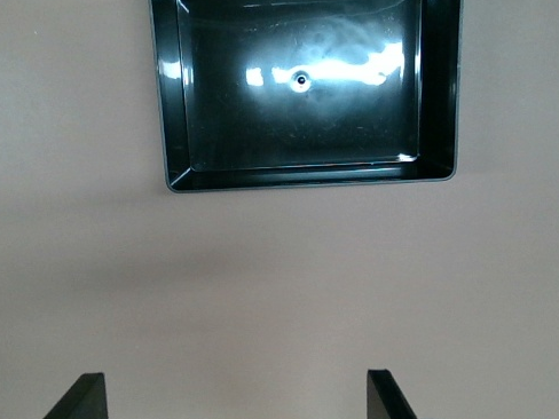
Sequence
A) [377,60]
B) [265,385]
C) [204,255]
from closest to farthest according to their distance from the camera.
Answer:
[377,60], [204,255], [265,385]

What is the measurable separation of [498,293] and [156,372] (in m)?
0.505

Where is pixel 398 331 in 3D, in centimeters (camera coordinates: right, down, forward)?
(16.9, 17.4, 63.3)

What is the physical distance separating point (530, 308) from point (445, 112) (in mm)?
318

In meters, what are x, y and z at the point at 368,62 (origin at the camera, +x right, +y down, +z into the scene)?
(0.111, -0.184, 0.562)

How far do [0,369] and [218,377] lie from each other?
32.8cm

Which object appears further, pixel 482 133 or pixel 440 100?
pixel 482 133

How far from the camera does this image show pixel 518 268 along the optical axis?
615 millimetres

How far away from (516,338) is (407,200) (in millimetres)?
262

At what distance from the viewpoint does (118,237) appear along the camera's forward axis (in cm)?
60.3

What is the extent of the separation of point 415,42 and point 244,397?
54.5cm

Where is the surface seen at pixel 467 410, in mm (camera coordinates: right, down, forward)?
(281, 301, 660)

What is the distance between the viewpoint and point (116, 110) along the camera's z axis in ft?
1.866

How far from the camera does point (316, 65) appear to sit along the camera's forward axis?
0.561 meters

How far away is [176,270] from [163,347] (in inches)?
4.77

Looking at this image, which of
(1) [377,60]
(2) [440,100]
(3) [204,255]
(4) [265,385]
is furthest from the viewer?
(4) [265,385]

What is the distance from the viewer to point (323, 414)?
661mm

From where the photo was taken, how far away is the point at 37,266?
0.611 m

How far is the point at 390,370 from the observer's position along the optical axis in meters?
0.645

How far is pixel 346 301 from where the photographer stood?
623 mm

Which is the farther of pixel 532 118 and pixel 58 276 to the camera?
pixel 58 276

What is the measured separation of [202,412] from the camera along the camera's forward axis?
0.659m

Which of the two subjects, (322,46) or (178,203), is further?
(178,203)
